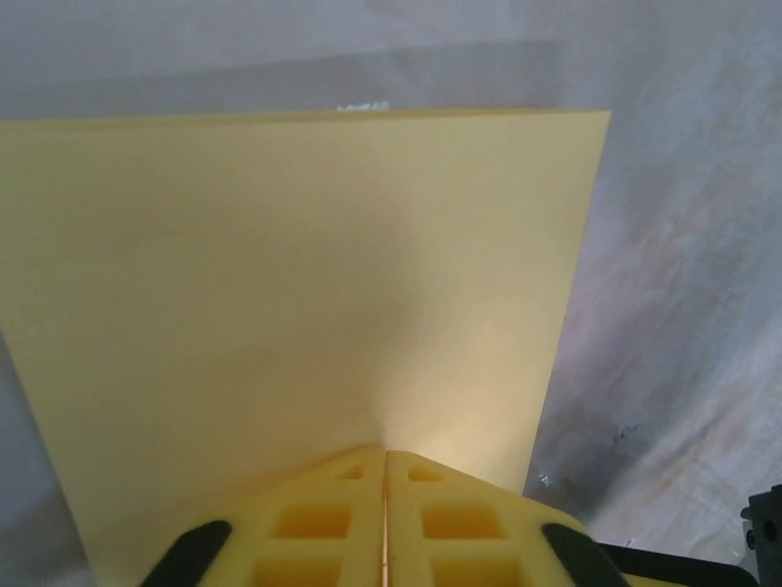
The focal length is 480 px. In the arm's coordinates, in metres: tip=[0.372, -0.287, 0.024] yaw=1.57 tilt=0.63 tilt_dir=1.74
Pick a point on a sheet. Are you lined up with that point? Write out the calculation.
Sheet: pixel (306, 269)
Going straight down, the gripper lands at: (371, 457)
Error right in the picture ≈ -0.014 m
Error up in the picture ≈ 0.043 m
Picture right, in the arm's axes = (cos(yaw), sin(yaw)) = (cos(1.57), sin(1.57)) = (0.001, 1.000)
Picture up, in the arm's axes = (-sin(yaw), cos(yaw)) = (-1.000, 0.001)
Move = error right * picture right + error up * picture up = -0.014 * (0.001, 1.000) + 0.043 * (-1.000, 0.001) = (-0.043, -0.014) m
Goal = tip + move = (0.372, -0.287) + (-0.043, -0.014) = (0.329, -0.301) m
Length of the move = sqrt((-0.043)^2 + (-0.014)^2) = 0.045 m
Lined up (within 0.02 m)? 0.045 >= 0.02, so no
